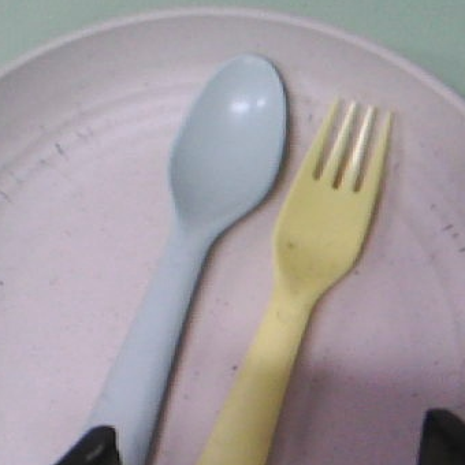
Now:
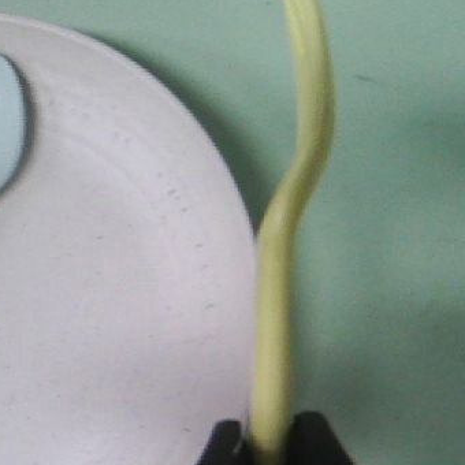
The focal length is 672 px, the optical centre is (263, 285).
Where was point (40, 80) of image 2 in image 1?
[303, 91]
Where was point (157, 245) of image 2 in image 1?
[424, 288]
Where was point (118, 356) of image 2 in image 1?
[374, 415]
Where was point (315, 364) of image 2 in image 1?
out of view
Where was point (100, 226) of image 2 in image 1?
[357, 260]
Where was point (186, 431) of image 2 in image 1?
out of view
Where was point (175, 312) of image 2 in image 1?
[445, 369]
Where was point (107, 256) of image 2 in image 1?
[364, 295]
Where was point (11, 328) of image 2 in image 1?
[251, 370]
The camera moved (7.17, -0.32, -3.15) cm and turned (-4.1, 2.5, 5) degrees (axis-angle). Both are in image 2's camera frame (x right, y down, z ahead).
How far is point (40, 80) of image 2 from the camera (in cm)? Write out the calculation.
Match in image 1: (303, 91)
Lens distortion: small
Without the rotation = (303, 91) rotated by (4.1, -2.5, -5) degrees = (255, 36)
Shift in x = 255 - 40 = 215 px
Pixels from centre = 255 - 263 = -8 px
Depth = (focal length × move right - pixels from centre × move ahead) / shift = (672 × 7.17 - (-8) × (-3.15)) / 215 = (4818.24 - 25.2) / 215 = 4793.04 / 215 = 22.3 cm
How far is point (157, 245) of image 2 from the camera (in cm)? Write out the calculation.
Match in image 1: (424, 288)
Lens distortion: small
Without the rotation = (424, 288) rotated by (4.1, -2.5, -5) degrees = (391, 227)
Shift in x = 391 - 157 = 234 px
Pixels from centre = 391 - 263 = 128 px
Depth = (focal length × move right - pixels from centre × move ahead) / shift = (672 × 7.17 - 128 × (-3.15)) / 234 = (4818.24 - (-403.2)) / 234 = 5221.44 / 234 = 22.3 cm
